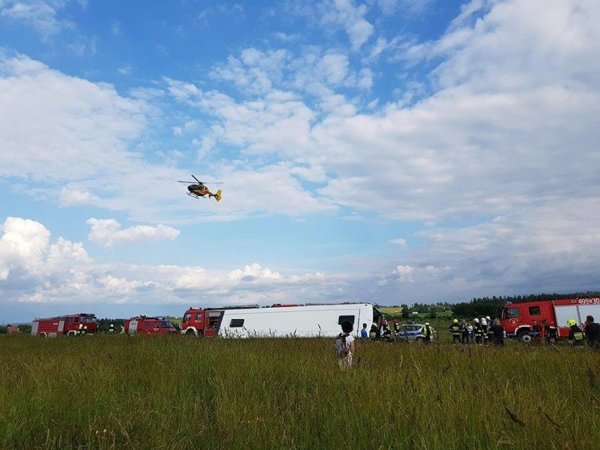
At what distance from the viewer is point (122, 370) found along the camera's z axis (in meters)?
7.35

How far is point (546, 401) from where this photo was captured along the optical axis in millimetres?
4625

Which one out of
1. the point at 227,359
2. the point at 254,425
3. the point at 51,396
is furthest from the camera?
the point at 227,359

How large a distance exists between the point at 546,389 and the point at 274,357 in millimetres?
4342

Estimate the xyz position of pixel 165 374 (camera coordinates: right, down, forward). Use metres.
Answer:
(-2.06, 2.30, 6.71)

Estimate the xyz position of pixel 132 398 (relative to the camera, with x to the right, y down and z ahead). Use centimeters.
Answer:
(-217, 223, 562)

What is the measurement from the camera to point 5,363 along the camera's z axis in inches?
370

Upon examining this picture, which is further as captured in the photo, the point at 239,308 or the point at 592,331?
the point at 239,308

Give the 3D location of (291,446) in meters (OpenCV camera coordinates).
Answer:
(-0.07, 1.92, 3.78)

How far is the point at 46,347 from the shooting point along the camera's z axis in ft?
45.8

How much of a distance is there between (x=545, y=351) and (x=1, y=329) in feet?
245

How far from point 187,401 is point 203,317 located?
3138cm

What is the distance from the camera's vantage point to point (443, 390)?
4598mm

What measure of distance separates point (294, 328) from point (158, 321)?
1547 cm

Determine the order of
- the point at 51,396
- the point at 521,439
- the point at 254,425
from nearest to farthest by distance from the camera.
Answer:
the point at 521,439 → the point at 254,425 → the point at 51,396

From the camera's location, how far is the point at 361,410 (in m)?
4.32

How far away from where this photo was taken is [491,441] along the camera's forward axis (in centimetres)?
336

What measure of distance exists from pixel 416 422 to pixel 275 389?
7.84 ft

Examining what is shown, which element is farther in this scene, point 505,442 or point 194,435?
point 194,435

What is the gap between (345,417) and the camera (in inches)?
164

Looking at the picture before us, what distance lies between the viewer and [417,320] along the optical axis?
70000 mm

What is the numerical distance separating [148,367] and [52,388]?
5.51 ft

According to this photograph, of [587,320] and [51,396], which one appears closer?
[51,396]
